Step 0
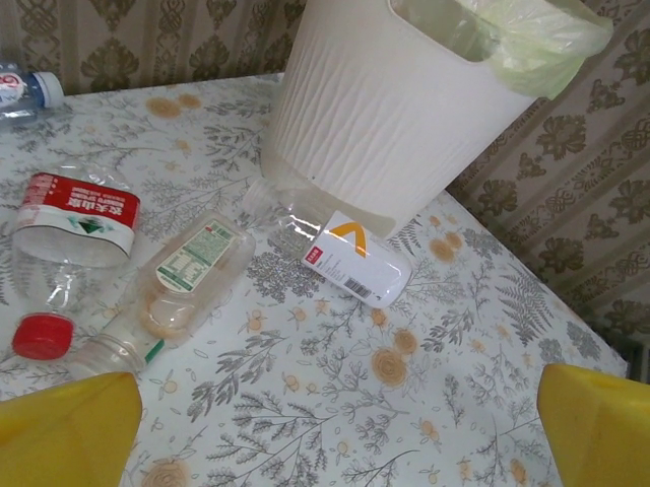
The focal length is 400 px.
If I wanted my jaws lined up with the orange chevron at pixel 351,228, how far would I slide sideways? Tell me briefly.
Just about 0.021 metres to the right.
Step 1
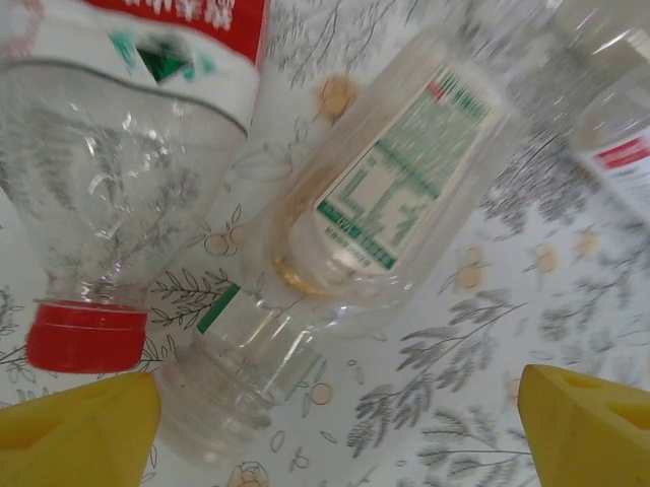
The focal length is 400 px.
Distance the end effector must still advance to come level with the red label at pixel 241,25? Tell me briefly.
About 0.096 metres along the axis.
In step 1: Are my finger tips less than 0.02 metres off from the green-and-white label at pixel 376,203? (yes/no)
no
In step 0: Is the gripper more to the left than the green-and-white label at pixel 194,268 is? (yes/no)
no
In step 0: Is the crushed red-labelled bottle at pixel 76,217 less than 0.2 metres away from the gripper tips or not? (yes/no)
no
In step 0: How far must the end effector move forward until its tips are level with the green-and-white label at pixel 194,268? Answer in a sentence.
I'd say 0.196 metres.
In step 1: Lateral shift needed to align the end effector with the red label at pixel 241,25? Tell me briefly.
Close to 0.034 metres to the left.
